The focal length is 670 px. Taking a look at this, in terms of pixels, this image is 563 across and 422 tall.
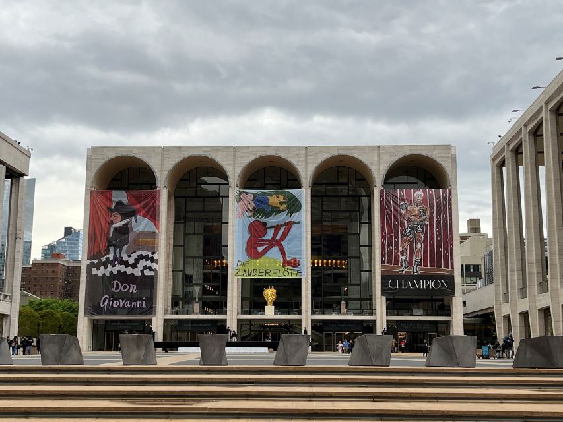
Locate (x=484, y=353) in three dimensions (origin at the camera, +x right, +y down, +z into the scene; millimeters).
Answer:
(12271, 8586, 40312)

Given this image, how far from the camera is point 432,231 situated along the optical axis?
58.4m

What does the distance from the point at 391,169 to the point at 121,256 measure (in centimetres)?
2659

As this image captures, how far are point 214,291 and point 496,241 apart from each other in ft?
87.5

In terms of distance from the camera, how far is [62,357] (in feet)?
63.5

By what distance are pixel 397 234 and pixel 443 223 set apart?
4.22 meters

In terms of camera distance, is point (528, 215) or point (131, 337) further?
point (528, 215)

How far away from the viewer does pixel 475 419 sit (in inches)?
472

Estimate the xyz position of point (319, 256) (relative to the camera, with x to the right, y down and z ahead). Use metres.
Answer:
(3.63, 4.29, 63.41)

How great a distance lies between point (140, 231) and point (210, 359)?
134 ft

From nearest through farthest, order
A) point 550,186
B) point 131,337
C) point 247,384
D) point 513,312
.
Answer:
point 247,384
point 131,337
point 550,186
point 513,312

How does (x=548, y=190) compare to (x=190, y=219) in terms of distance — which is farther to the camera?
(x=190, y=219)

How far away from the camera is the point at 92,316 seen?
193ft

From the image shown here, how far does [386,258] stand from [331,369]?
4114 cm

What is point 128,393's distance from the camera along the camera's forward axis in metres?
14.1

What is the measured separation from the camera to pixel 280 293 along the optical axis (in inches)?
2488

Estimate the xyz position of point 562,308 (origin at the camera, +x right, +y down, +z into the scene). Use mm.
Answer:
(18639, 6513, 44375)

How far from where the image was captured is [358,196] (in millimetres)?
64375

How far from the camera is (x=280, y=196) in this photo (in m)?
59.2

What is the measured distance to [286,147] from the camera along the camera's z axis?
60.9 metres

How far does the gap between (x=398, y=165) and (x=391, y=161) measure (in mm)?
4413

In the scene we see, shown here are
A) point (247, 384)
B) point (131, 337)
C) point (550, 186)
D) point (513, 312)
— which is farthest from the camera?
point (513, 312)

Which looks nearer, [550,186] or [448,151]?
[550,186]
